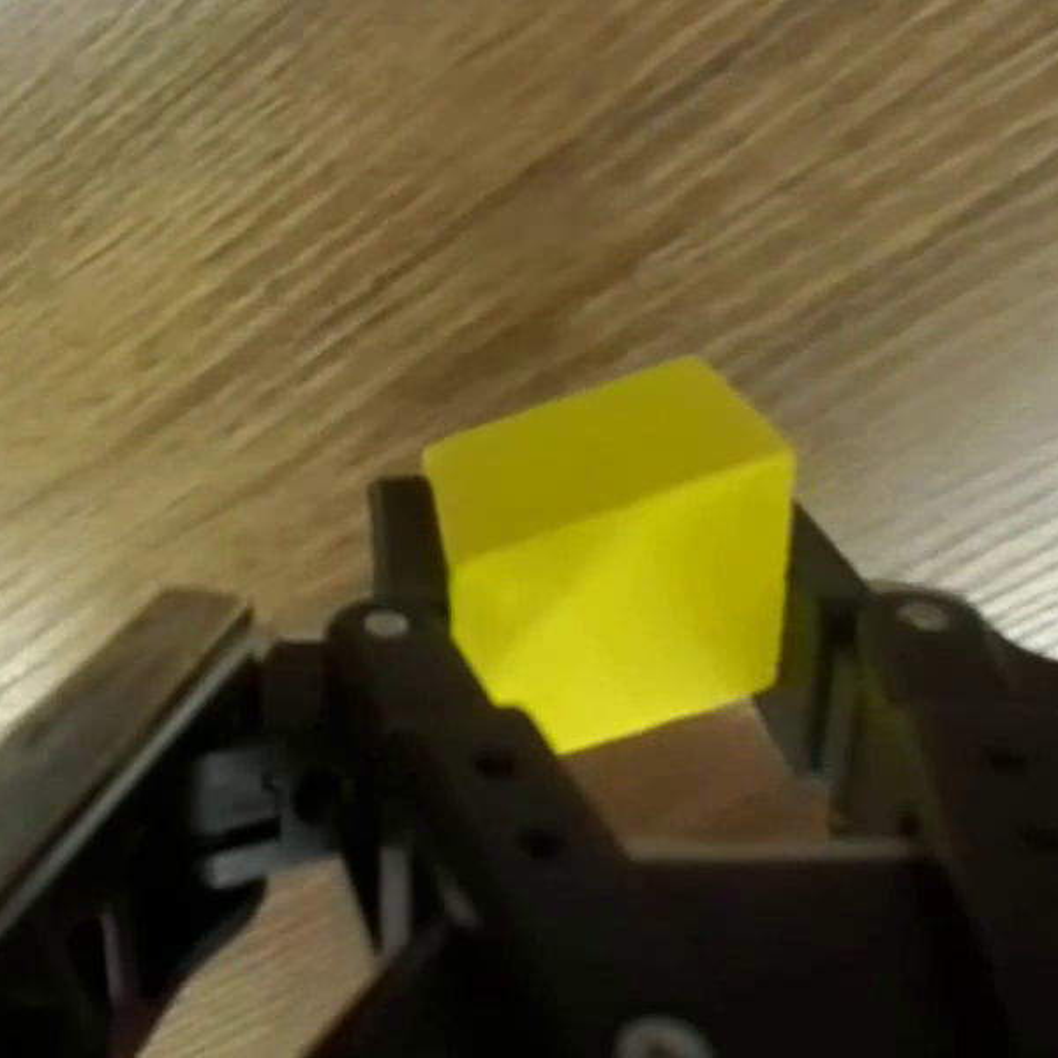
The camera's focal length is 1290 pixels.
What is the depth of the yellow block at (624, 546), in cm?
15.0
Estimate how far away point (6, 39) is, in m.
0.175
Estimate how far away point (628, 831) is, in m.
0.233
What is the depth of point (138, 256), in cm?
18.8
